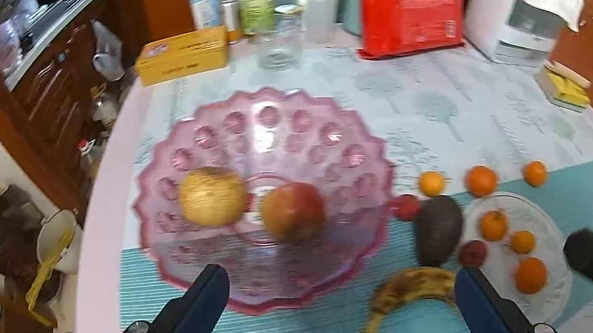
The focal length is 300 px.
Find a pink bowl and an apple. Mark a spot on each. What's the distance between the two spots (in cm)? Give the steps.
Pink bowl: pixel (277, 138), depth ≈ 37.8 cm
Apple: pixel (293, 214), depth ≈ 27.7 cm
Gap in the image plane ≈ 9.7 cm
Depth gap = 37.8 − 27.7 = 10.1 cm
Distance = √(gap in the image plane² + depth gap²) = √(9.7² + 10.1²) = 14.0 cm
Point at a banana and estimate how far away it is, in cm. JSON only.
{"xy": [416, 283], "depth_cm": 28.1}
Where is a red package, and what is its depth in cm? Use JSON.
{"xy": [410, 3], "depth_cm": 49.0}
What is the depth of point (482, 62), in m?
0.62
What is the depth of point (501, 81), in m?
0.58
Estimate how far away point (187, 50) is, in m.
0.46
